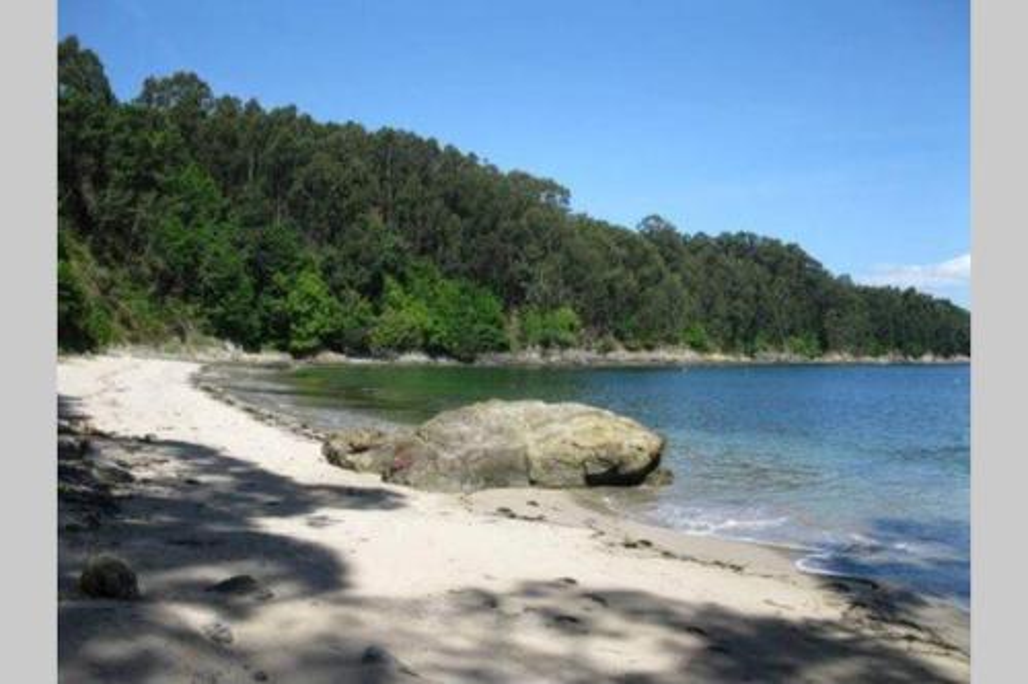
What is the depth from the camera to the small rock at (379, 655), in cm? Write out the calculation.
Edge pixels: (360, 658), (394, 658)
Physical span across the view ≈ 23.9 cm
Apparent span = 394 − 360 = 34 px
Focal length ≈ 910 px
Distance from the camera = focal length × physical span ÷ apparent span = 910 × 23.9 ÷ 34 = 639.7 cm
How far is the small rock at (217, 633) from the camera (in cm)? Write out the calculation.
Edge pixels: (204, 627), (234, 640)
Physical span across the view ≈ 22.6 cm
Apparent span = √((234 − 204)² + (640 − 627)²) = 33 px
Distance from the camera = focal length × physical span ÷ apparent span = 910 × 22.6 ÷ 33 = 623.2 cm
